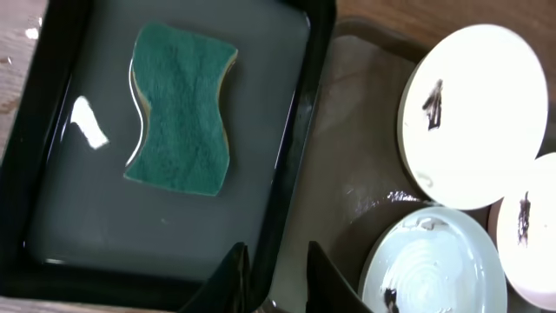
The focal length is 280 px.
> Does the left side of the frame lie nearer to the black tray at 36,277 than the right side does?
yes
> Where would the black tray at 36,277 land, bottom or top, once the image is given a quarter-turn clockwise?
top
